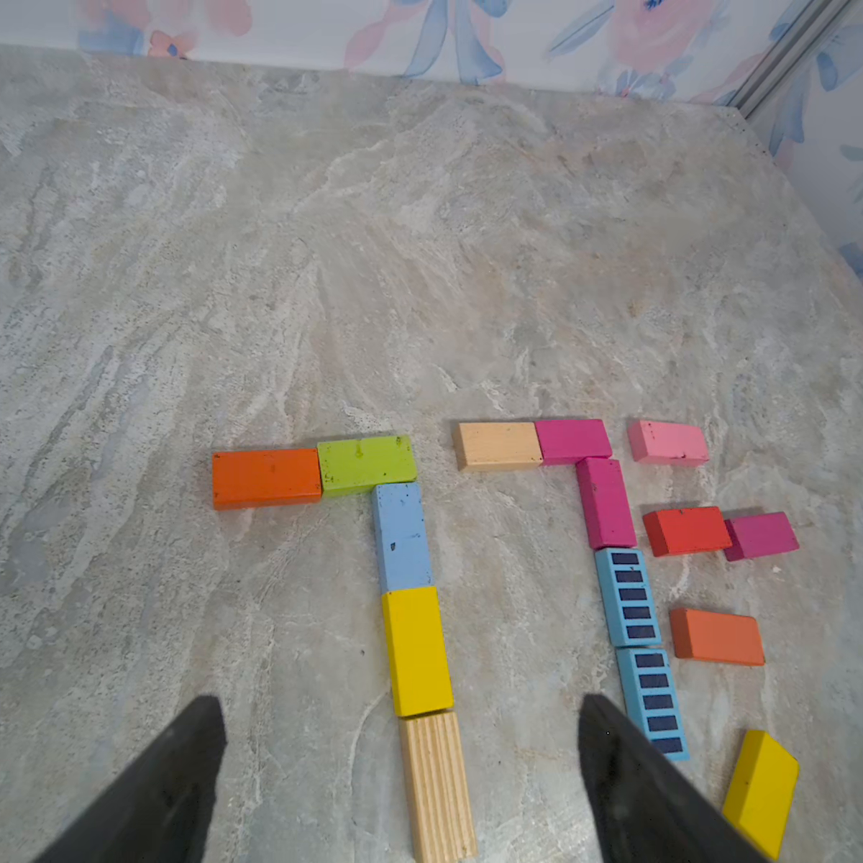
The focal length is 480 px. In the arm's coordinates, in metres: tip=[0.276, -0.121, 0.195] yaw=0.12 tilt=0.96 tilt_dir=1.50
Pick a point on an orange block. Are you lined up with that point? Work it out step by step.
Orange block: at (262, 477)
Where the gripper would land, going straight down: (311, 703)
Gap right in the picture ~ -0.039 m
Gap up in the picture ~ 0.109 m
Picture right, in the arm's axes = (cos(yaw), sin(yaw)) = (cos(0.12), sin(0.12)) = (0.993, 0.120)
Picture up, in the arm's axes = (-sin(yaw), cos(yaw)) = (-0.120, 0.993)
Move = gap right * picture right + gap up * picture up = -0.039 * (0.993, 0.120) + 0.109 * (-0.120, 0.993) = (-0.052, 0.104) m
Goal = tip + move = (0.276, -0.121) + (-0.052, 0.104) = (0.224, -0.017) m
Length of the move = sqrt((-0.052)**2 + 0.104**2) = 0.116 m
Lined up (within 0.02 m)? 0.116 >= 0.02, so no
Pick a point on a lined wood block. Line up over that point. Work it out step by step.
Lined wood block: at (430, 735)
Where the gripper would land, going straight down: (311, 703)
Gap right in the picture ~ 0.062 m
Gap up in the picture ~ -0.014 m
Picture right, in the arm's axes = (cos(yaw), sin(yaw)) = (cos(0.12), sin(0.12)) = (0.993, 0.120)
Picture up, in the arm's axes = (-sin(yaw), cos(yaw)) = (-0.120, 0.993)
Move = gap right * picture right + gap up * picture up = 0.062 * (0.993, 0.120) + (-0.014) * (-0.120, 0.993) = (0.063, -0.006) m
Goal = tip + move = (0.276, -0.121) + (0.063, -0.006) = (0.339, -0.127) m
Length of the move = sqrt(0.063**2 + (-0.006)**2) = 0.063 m
Already lined up (within 0.02 m)? 0.063 >= 0.02, so no
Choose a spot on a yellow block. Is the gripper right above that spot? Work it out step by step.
Yellow block: at (766, 771)
Where the gripper would land, going straight down: (311, 703)
Gap right in the picture ~ 0.279 m
Gap up in the picture ~ -0.036 m
Picture right, in the arm's axes = (cos(yaw), sin(yaw)) = (cos(0.12), sin(0.12)) = (0.993, 0.120)
Picture up, in the arm's axes = (-sin(yaw), cos(yaw)) = (-0.120, 0.993)
Move = gap right * picture right + gap up * picture up = 0.279 * (0.993, 0.120) + (-0.036) * (-0.120, 0.993) = (0.281, -0.002) m
Goal = tip + move = (0.276, -0.121) + (0.281, -0.002) = (0.557, -0.123) m
Length of the move = sqrt(0.281**2 + (-0.002)**2) = 0.281 m
Lined up (within 0.02 m)? 0.281 >= 0.02, so no
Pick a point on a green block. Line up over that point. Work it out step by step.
Green block: at (363, 462)
Where the gripper would land, going straight down: (311, 703)
Gap right in the picture ~ 0.020 m
Gap up in the picture ~ 0.124 m
Picture right, in the arm's axes = (cos(yaw), sin(yaw)) = (cos(0.12), sin(0.12)) = (0.993, 0.120)
Picture up, in the arm's axes = (-sin(yaw), cos(yaw)) = (-0.120, 0.993)
Move = gap right * picture right + gap up * picture up = 0.020 * (0.993, 0.120) + 0.124 * (-0.120, 0.993) = (0.005, 0.126) m
Goal = tip + move = (0.276, -0.121) + (0.005, 0.126) = (0.281, 0.005) m
Length of the move = sqrt(0.005**2 + 0.126**2) = 0.126 m
Already lined up (within 0.02 m)? 0.126 >= 0.02, so no
